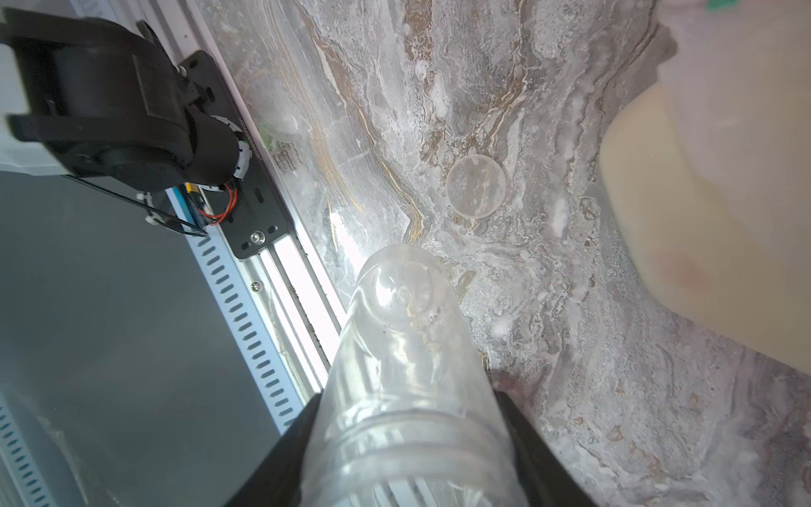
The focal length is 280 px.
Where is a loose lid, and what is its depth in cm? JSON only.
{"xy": [476, 187], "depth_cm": 27.2}
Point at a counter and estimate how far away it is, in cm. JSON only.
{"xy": [548, 110], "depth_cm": 25.9}
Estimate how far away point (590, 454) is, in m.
0.274
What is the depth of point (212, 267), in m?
0.316
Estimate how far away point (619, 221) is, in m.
0.244
